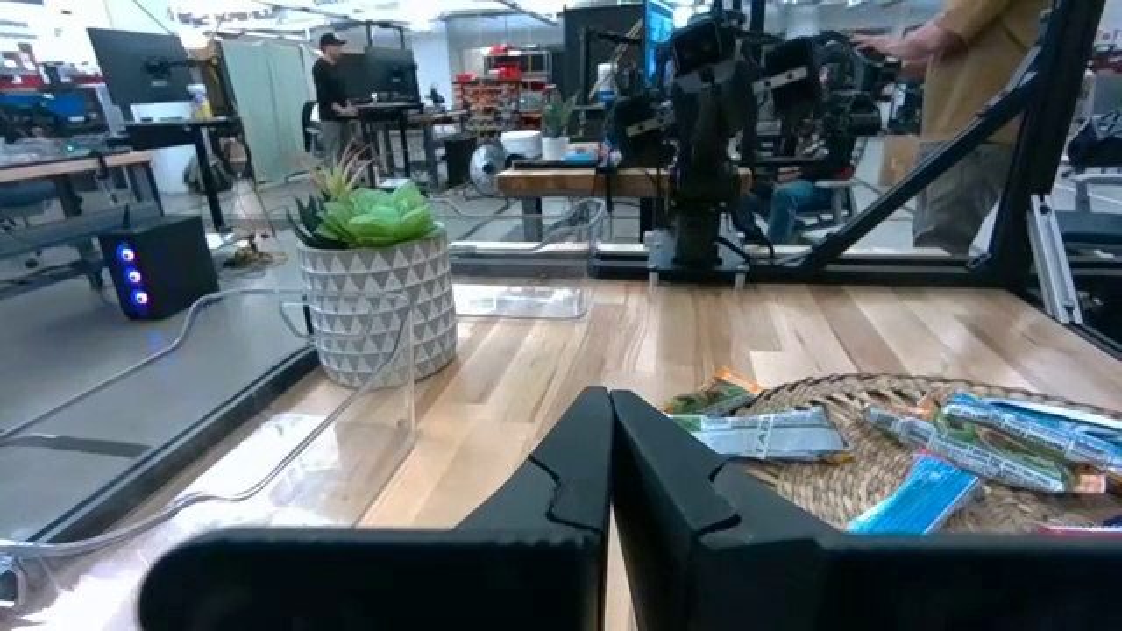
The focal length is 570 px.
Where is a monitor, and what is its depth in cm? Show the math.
Pixel: (142, 58)
Edges: (102, 69), (187, 57)
Apparent span = √((187 - 102)² + (69 - 57)²) = 86 px
Actual span ≈ 59.3 cm
Distance = focal length · actual span / apparent span = 570 · 59.3 / 86 = 393.0 cm
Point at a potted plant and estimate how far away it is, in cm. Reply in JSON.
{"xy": [372, 237], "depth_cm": 46.5}
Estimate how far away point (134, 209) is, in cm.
351.6
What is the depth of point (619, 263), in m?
0.78
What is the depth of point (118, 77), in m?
3.57
